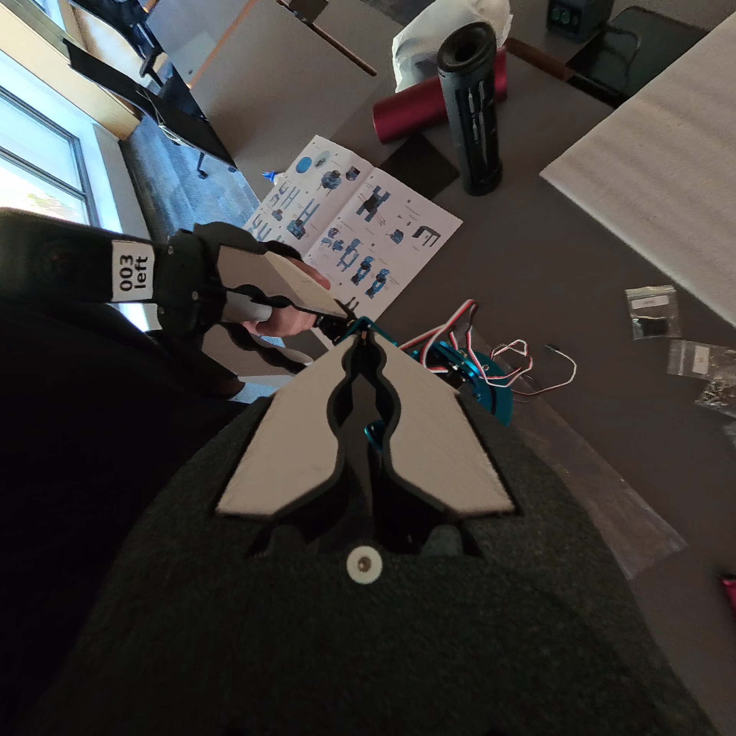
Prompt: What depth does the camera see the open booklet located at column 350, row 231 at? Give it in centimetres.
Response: 54.4 cm

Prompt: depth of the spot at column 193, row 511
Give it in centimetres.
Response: 6.4 cm

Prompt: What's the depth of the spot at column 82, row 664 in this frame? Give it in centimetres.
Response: 4.4 cm

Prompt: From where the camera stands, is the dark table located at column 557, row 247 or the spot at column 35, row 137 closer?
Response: the dark table located at column 557, row 247

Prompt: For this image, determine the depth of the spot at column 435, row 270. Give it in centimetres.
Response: 46.5 cm

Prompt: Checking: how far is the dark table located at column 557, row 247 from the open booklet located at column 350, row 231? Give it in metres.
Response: 0.323 m

